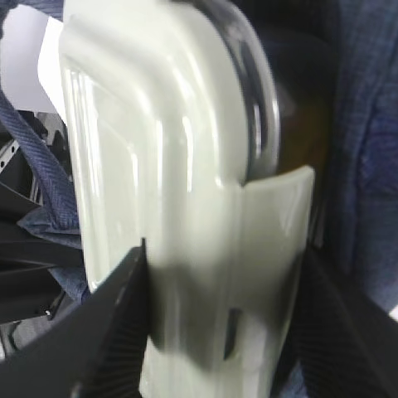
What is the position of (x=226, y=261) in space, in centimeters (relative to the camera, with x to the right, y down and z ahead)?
(0.6, 1.4, 9.0)

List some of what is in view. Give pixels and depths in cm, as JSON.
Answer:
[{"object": "lid", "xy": [168, 166], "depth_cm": 9.3}]

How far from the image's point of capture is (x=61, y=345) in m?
0.073

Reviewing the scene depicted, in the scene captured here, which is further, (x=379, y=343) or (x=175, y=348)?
(x=175, y=348)

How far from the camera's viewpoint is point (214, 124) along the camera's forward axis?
0.084 metres

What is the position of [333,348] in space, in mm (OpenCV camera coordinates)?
(26, 29, 79)

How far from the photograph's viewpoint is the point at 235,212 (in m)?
0.086

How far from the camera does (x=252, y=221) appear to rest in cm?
8.8

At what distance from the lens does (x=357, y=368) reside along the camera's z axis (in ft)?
0.216

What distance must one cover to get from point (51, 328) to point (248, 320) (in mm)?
44

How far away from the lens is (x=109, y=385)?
0.072 metres

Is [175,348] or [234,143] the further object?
[175,348]

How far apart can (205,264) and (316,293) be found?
0.084 ft

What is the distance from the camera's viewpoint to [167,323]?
0.106 m

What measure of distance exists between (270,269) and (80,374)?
47 millimetres

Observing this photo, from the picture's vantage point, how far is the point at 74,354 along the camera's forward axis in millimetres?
70

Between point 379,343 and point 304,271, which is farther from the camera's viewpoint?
point 304,271
